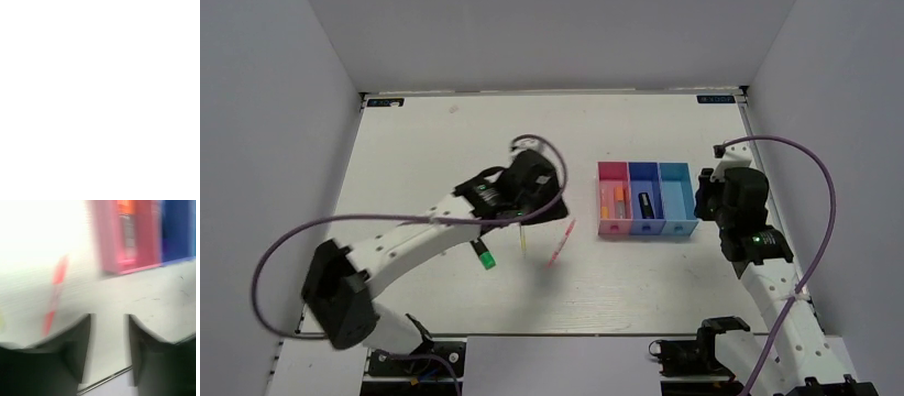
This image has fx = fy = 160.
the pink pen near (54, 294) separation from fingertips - 148 mm
